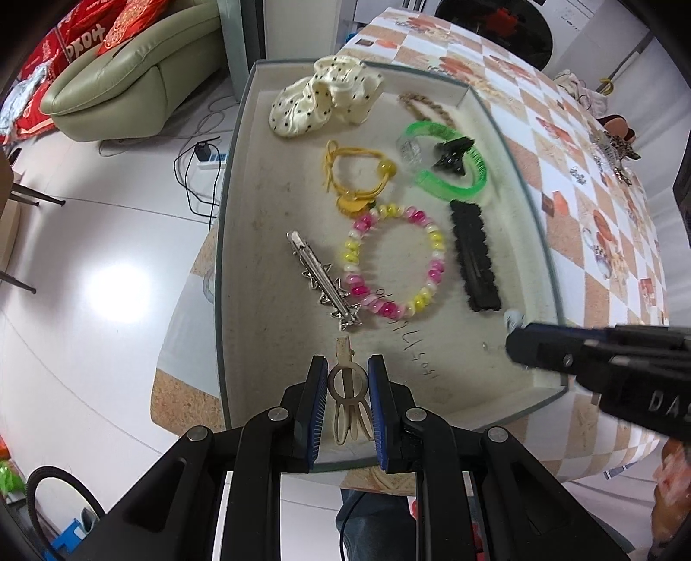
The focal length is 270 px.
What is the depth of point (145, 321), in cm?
65.0
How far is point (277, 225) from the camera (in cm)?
15.8
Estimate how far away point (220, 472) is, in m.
0.063
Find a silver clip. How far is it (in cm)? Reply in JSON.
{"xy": [315, 271], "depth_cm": 14.7}
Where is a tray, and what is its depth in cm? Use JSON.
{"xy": [447, 353], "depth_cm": 15.5}
